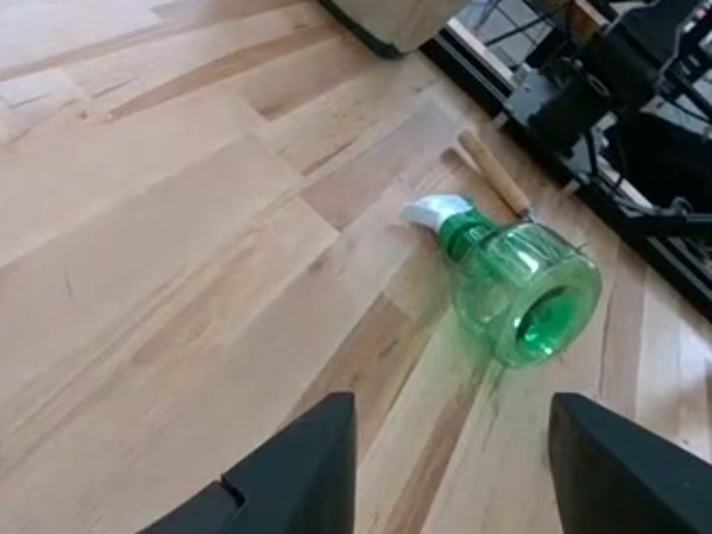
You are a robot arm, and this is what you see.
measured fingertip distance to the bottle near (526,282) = 32.3 cm
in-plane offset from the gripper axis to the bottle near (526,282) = right: 7.1 cm; down: 7.1 cm
